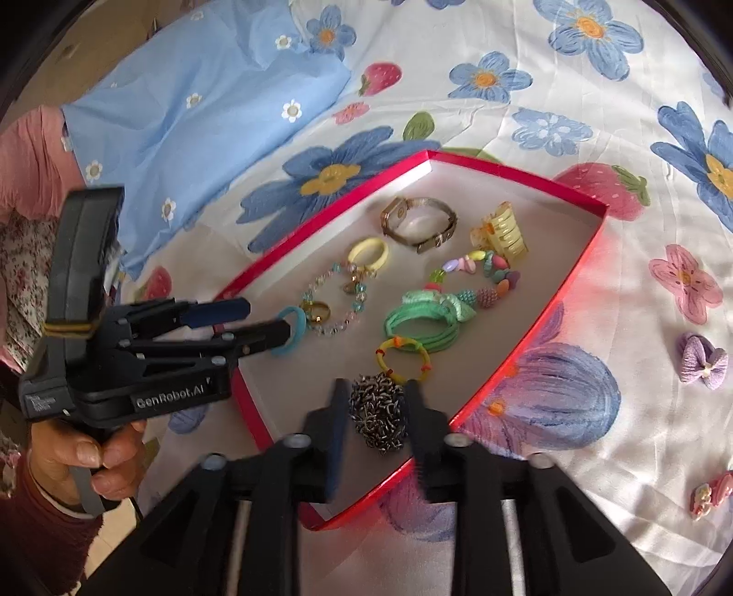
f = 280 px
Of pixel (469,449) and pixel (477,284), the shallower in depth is pixel (469,449).
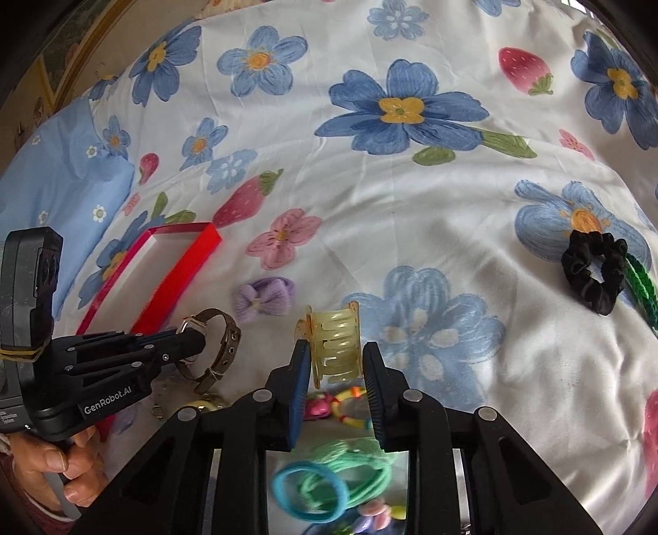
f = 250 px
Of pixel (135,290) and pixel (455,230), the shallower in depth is pixel (455,230).
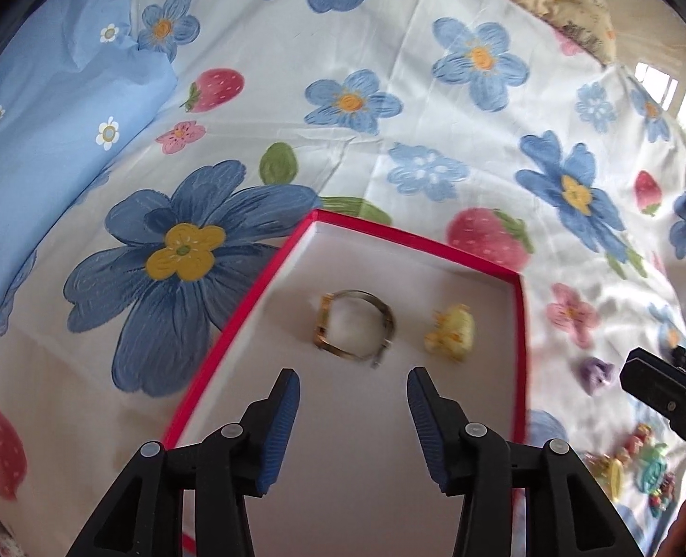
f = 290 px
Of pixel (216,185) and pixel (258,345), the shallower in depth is pixel (258,345).
